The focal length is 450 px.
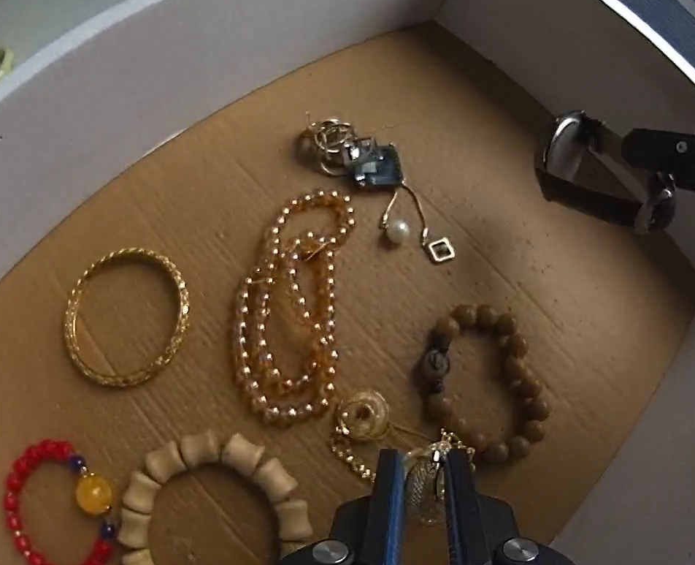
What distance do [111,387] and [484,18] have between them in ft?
1.051

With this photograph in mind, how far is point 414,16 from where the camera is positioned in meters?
0.288

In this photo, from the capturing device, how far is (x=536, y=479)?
0.601ft

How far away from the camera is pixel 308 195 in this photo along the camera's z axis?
0.731 ft

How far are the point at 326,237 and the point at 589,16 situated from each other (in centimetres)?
20.9

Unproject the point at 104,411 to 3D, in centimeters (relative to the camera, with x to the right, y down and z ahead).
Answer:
(-11.2, 5.2, 17.6)

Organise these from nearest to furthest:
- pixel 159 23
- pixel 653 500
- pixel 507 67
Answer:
pixel 653 500 → pixel 159 23 → pixel 507 67

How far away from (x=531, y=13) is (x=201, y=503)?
33.3 centimetres

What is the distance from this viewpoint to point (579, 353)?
0.693 feet

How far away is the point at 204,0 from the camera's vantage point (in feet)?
0.559

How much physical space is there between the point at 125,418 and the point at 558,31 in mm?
324

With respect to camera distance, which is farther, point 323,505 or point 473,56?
point 473,56

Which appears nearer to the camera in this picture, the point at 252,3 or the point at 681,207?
the point at 252,3

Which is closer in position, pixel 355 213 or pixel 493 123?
pixel 355 213

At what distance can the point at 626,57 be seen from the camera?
21.1 cm

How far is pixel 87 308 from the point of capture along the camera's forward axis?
192mm

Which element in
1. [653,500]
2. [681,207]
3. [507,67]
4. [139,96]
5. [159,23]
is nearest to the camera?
[653,500]

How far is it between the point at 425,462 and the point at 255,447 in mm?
79

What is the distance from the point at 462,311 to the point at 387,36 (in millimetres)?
209

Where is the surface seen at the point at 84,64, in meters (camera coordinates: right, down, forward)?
(-0.113, -0.094, 0.151)

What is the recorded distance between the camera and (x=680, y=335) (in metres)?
0.225

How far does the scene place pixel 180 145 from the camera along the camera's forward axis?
0.761ft

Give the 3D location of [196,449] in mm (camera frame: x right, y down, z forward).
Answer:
(-63, 64, 166)
